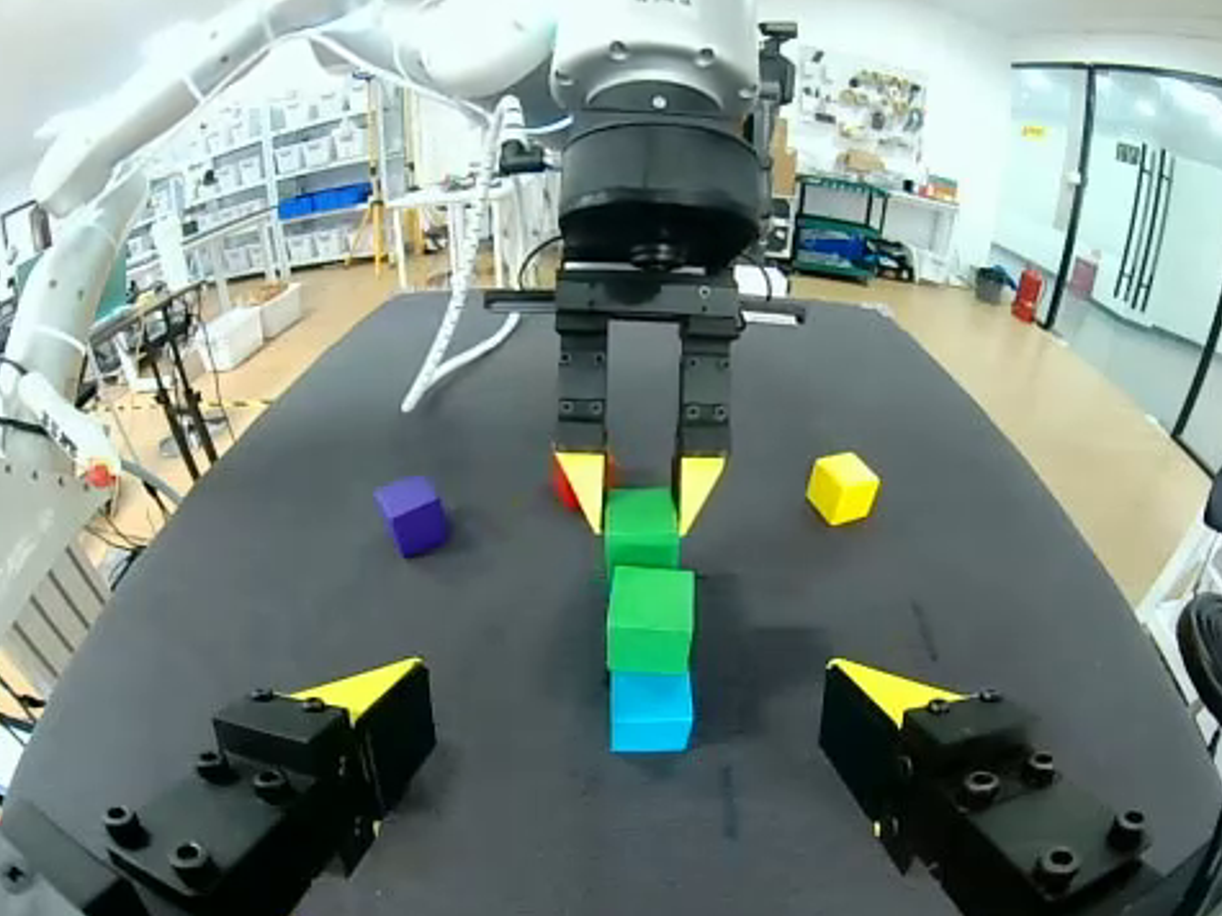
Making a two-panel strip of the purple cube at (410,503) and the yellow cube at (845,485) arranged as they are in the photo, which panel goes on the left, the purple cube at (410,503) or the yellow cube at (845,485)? The purple cube
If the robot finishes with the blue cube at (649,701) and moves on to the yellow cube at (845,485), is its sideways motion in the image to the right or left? Right
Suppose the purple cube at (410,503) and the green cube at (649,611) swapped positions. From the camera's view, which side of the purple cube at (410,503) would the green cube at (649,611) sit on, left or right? Left
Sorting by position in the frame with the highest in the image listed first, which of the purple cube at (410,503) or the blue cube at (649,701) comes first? The purple cube
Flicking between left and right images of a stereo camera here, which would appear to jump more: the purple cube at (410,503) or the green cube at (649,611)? The green cube
